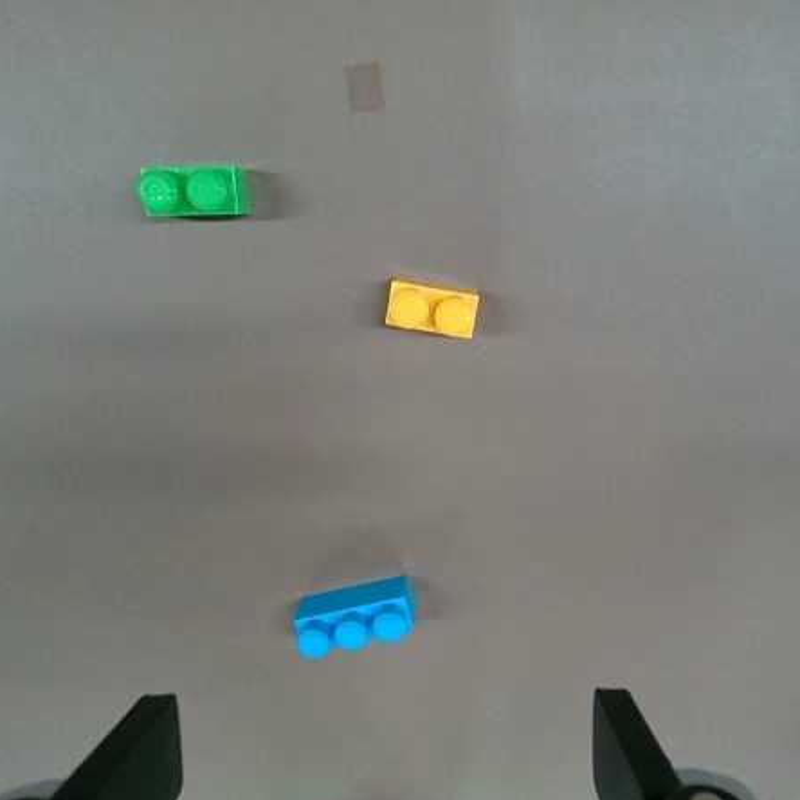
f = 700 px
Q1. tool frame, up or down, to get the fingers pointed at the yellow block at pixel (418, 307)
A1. In the gripper frame, the vertical direction toward the yellow block at pixel (418, 307) is up.

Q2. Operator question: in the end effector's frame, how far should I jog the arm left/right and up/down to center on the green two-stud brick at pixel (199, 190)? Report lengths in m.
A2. It's 0.143 meters to the left and 0.199 meters up.

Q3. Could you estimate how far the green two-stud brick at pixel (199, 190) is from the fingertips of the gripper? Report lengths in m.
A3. The gap is 0.391 meters.

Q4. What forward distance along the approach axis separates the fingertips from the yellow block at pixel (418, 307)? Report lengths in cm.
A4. I'd say 33.3 centimeters.

